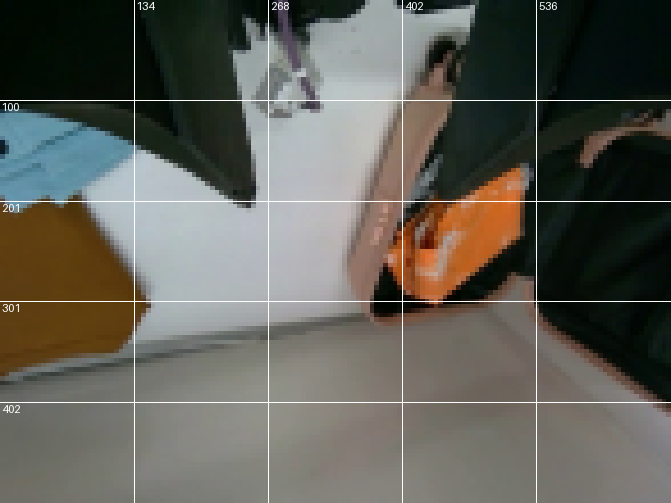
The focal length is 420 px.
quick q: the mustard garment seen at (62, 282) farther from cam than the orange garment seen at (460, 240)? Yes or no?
no

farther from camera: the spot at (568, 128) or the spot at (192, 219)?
the spot at (192, 219)

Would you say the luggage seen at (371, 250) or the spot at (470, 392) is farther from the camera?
the spot at (470, 392)

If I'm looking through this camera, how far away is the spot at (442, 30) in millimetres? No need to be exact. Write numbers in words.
five hundred eighty-two millimetres

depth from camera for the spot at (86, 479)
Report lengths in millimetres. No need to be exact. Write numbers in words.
five hundred thirty-three millimetres

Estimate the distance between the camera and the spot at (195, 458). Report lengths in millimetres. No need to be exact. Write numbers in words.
five hundred eighty-five millimetres

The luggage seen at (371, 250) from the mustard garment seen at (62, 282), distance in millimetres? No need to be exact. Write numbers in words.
four hundred nineteen millimetres

